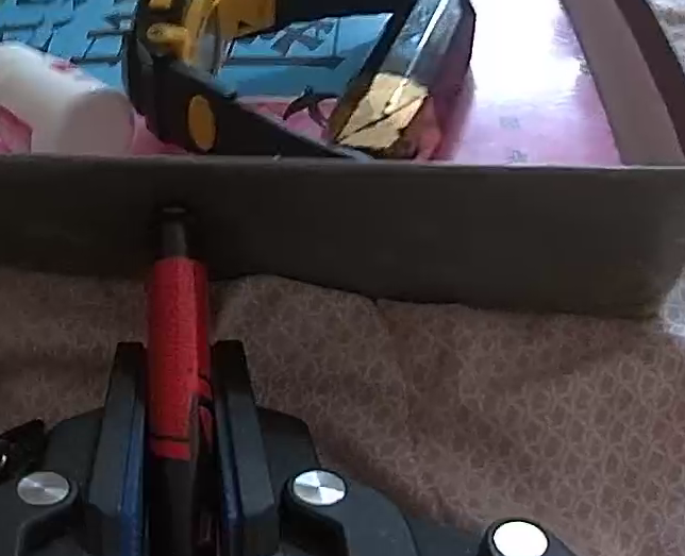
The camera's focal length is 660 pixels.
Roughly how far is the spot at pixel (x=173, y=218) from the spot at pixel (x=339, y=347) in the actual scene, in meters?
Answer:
Best guess: 0.042 meters.
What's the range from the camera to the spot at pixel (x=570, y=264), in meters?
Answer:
The spot at pixel (x=570, y=264) sits about 0.125 meters away.
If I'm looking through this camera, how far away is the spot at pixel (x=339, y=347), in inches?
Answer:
Maybe 5.1 inches.
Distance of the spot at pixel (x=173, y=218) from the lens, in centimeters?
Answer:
It's 12.0 centimeters away.
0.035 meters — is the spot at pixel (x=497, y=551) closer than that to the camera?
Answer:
No
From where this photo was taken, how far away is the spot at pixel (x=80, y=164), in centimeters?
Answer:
Its depth is about 11.5 centimeters.
